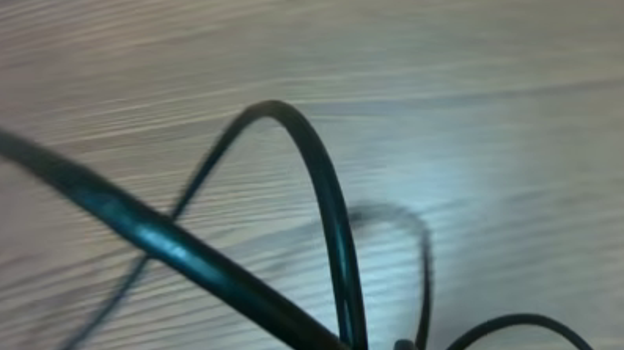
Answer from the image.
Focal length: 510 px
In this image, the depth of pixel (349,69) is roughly forty-four centimetres.
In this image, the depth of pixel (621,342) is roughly thirty-six centimetres.
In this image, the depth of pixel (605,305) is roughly thirty-seven centimetres.
